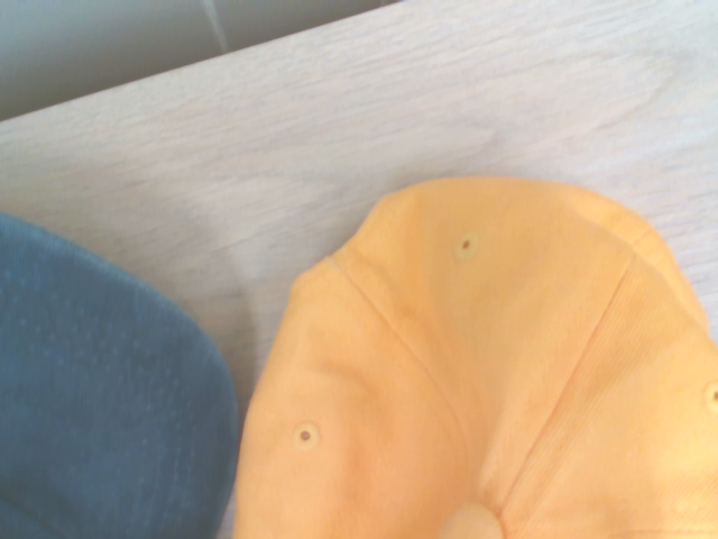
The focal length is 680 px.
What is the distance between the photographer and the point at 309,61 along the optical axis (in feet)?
0.79

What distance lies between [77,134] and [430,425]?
6.09 inches

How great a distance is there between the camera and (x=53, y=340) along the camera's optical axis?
0.705 ft

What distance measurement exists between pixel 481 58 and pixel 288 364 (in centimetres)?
13.1

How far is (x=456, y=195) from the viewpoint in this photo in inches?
8.13

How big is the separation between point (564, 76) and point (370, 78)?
0.230 ft

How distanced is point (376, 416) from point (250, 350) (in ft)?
0.23

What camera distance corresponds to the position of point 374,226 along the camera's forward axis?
21.2 cm

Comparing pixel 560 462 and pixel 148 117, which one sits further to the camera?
pixel 148 117

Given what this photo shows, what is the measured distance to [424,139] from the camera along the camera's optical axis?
0.24 metres

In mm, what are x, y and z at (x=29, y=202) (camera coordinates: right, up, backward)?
(-114, 21, -237)

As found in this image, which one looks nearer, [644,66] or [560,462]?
[560,462]

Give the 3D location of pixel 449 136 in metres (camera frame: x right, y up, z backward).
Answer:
(0.032, 0.046, -0.245)

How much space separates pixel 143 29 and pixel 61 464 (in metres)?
0.18

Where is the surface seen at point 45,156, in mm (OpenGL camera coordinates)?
(-108, 37, -237)

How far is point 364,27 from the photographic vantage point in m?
0.24

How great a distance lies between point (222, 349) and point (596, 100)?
0.16 m

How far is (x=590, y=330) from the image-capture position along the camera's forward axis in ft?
0.54

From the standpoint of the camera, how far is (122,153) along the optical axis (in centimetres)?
23.7

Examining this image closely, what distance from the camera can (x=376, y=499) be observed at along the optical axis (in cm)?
18.2
